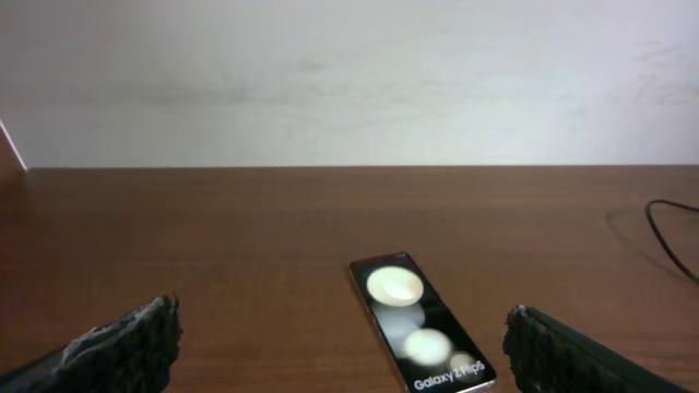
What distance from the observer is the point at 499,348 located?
298 mm

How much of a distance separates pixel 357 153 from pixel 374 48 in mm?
172

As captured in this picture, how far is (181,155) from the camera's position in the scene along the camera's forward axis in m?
0.61

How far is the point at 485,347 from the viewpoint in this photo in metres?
0.30

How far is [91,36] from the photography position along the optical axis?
0.52m

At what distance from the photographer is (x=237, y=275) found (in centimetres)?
37.8

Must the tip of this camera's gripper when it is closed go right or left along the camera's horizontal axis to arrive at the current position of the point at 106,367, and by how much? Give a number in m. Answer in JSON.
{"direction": "left", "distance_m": 0.046}

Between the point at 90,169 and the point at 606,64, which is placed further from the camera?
the point at 90,169

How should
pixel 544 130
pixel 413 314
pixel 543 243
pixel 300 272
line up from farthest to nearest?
pixel 544 130, pixel 543 243, pixel 300 272, pixel 413 314

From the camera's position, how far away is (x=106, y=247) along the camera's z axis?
16.68 inches

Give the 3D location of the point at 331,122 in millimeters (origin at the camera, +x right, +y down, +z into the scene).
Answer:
(-32, -124, 592)

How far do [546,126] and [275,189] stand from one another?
1.526ft

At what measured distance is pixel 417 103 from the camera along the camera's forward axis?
0.58m

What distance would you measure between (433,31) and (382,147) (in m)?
0.20

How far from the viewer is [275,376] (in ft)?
0.90

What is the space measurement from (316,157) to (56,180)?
433 mm

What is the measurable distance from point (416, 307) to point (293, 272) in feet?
0.45

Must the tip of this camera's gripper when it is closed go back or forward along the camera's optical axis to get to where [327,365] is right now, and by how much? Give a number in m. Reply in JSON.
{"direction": "forward", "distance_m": 0.189}

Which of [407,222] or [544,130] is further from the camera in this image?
[544,130]

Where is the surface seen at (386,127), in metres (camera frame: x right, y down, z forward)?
(0.060, -0.118, 0.597)

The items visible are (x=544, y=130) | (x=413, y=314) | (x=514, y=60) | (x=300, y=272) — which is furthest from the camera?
(x=544, y=130)

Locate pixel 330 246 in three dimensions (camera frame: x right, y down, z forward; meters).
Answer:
(-0.024, 0.059, 0.426)

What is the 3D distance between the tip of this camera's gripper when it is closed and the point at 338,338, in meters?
0.23

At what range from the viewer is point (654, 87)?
0.57 meters

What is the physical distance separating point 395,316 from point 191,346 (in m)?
0.18

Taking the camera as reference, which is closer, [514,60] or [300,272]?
[300,272]

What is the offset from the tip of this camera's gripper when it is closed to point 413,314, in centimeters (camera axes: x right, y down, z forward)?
(5.9, 7.4, 22.9)
